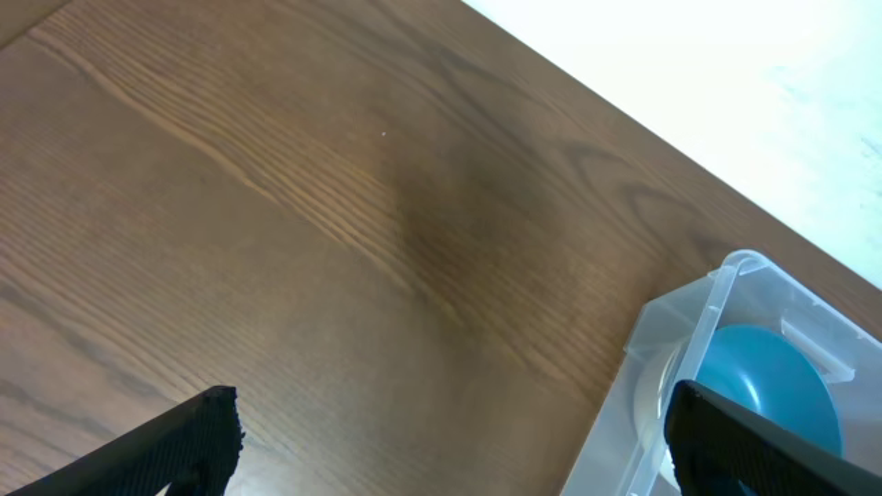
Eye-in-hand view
- end effector to the container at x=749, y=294 axial: 27.9 cm
- the container lateral position vs fingertips: Right 28.2 cm
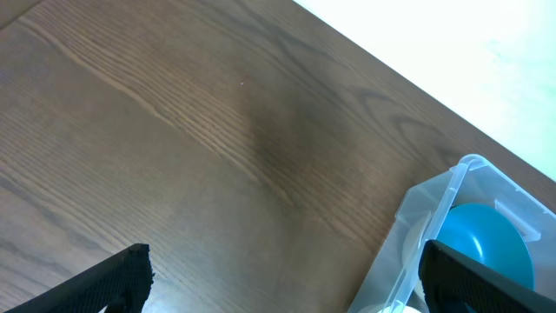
- end effector to the container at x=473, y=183 axial: 27.8 cm
- the container lateral position vs fingertips: Right 28.2 cm
